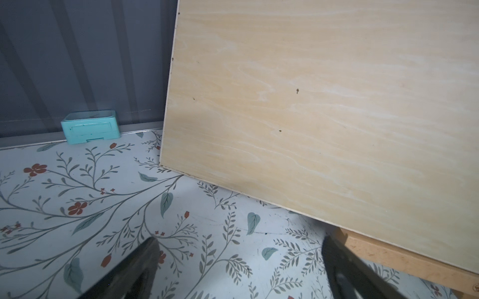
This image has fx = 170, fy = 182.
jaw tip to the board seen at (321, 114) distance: 0.143 metres
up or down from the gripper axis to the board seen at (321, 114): Up
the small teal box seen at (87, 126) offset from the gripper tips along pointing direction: 0.155 metres
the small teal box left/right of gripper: Left
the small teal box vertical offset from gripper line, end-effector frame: 0.011 metres up
